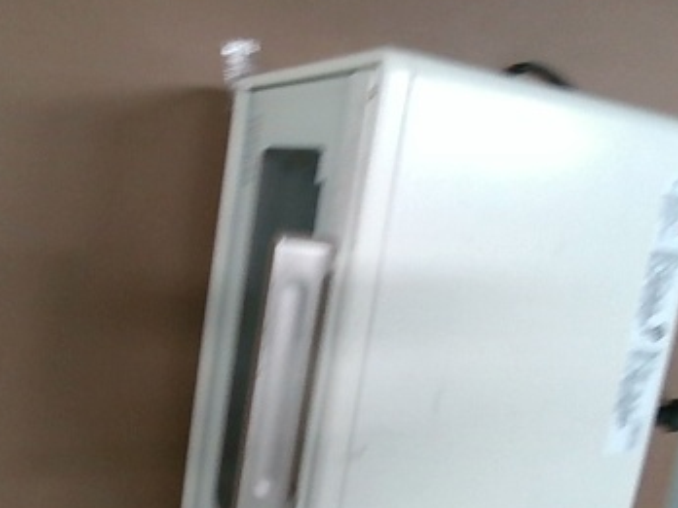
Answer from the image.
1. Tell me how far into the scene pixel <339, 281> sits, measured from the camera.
approximately 0.323 m
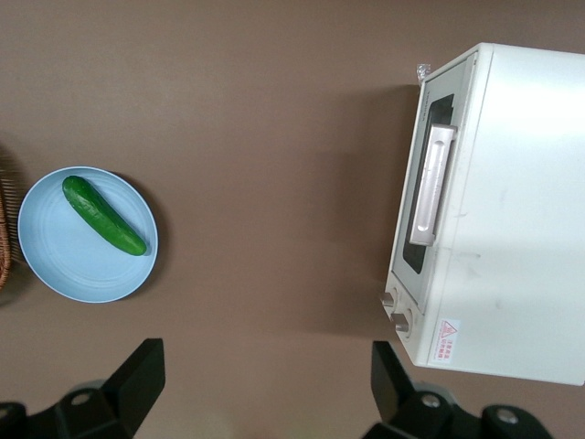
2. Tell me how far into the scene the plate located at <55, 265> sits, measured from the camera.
approximately 0.580 m
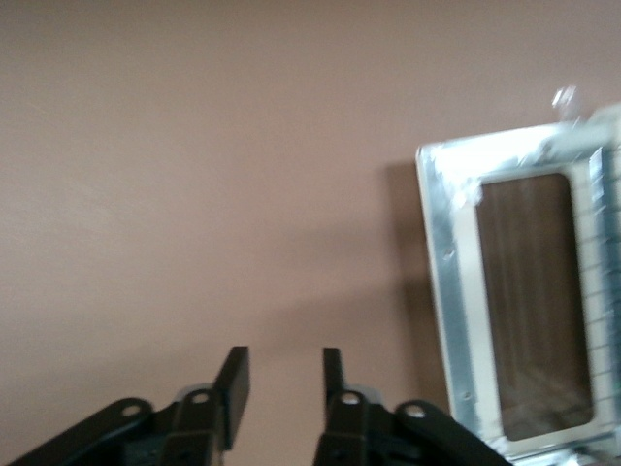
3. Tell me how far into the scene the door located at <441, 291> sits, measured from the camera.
approximately 0.321 m
